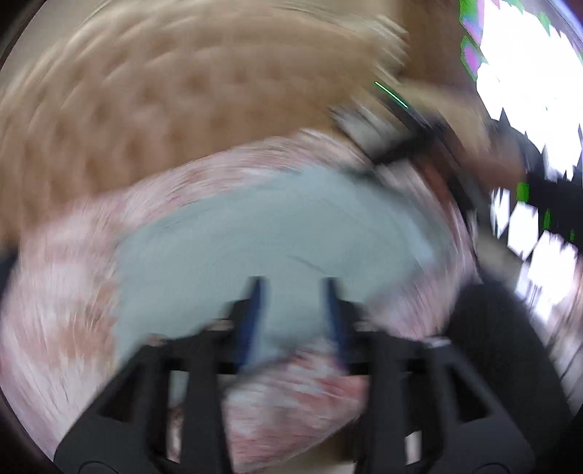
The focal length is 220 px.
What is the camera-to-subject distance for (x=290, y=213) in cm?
25.3

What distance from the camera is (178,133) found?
0.509 metres

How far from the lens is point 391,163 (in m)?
0.251

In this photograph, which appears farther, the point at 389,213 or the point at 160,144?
the point at 160,144

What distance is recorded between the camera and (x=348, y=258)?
0.211 m

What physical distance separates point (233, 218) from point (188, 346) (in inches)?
7.84

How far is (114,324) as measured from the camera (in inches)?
6.59

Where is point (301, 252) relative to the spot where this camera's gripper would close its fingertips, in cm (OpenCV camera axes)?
(0.8, -1.4, 8.5)

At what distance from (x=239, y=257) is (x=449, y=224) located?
0.818 feet

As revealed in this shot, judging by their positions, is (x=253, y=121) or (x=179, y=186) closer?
(x=179, y=186)

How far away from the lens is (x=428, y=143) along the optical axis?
209mm

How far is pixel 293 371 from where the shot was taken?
14.8cm

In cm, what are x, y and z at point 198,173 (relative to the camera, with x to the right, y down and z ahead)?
(-19.4, -11.6, 41.9)

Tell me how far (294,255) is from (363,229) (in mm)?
81

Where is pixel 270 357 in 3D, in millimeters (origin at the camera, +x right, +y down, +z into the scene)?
(-18, 98, 153)

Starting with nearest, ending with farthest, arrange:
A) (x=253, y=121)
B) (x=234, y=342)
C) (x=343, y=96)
(x=234, y=342) < (x=253, y=121) < (x=343, y=96)

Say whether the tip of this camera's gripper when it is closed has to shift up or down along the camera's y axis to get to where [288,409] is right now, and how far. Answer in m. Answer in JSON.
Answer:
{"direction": "down", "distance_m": 0.094}

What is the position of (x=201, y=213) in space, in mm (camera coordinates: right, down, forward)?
(-118, -23, 270)

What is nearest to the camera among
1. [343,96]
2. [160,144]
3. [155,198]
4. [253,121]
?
[155,198]

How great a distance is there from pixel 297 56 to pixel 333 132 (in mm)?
309

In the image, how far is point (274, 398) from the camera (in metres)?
0.131

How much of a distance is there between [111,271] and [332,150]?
52.2 cm

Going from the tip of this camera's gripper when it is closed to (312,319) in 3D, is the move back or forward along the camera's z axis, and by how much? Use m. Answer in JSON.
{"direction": "forward", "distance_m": 0.039}

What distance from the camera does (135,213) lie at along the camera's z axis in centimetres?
34.6

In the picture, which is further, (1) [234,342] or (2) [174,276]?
(2) [174,276]

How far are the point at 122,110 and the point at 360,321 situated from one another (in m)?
0.644

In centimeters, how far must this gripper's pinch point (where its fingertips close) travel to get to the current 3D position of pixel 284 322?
5.2
